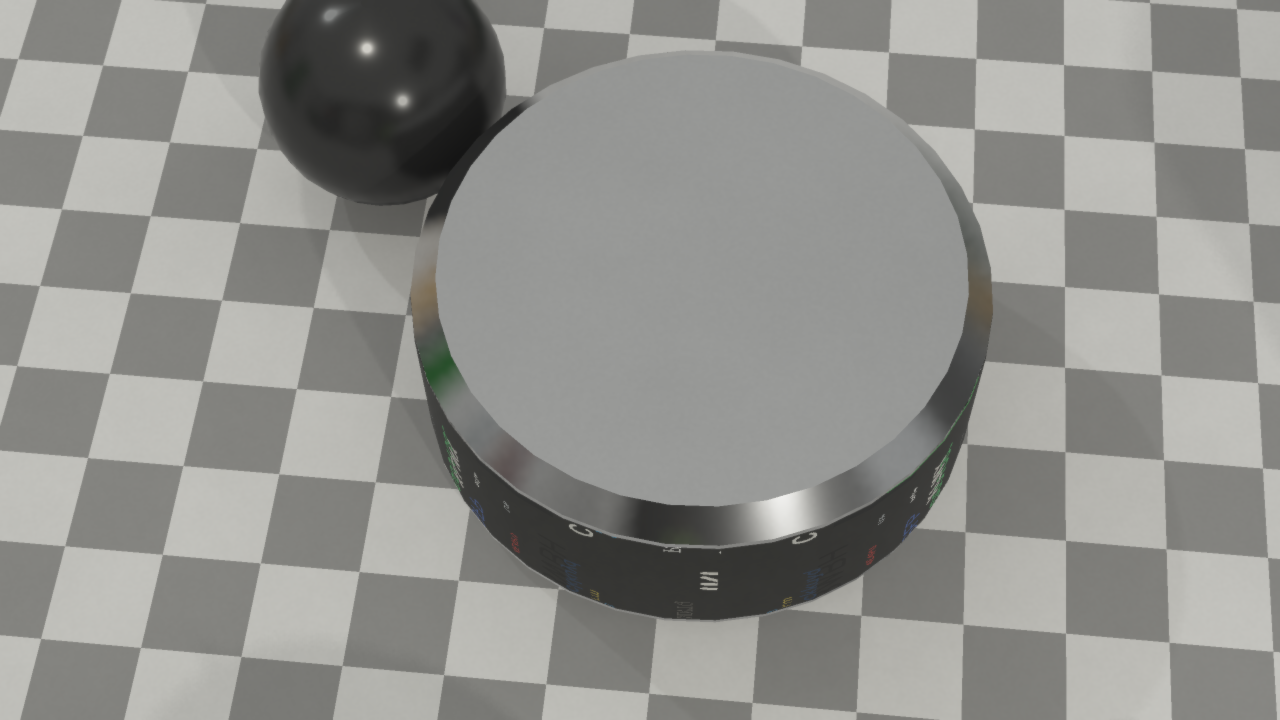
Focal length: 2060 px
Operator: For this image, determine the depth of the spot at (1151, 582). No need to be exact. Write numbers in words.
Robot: three hundred ten millimetres
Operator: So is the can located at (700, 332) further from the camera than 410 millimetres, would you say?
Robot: no
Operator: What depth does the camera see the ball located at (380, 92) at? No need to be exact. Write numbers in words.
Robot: three hundred fourteen millimetres
